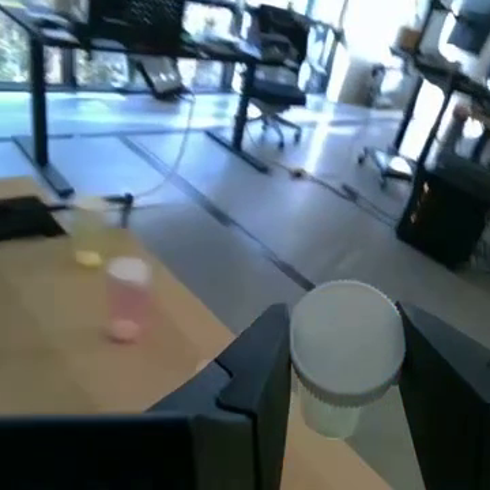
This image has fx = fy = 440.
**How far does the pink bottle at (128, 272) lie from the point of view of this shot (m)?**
0.300

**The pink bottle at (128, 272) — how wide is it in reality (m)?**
0.026

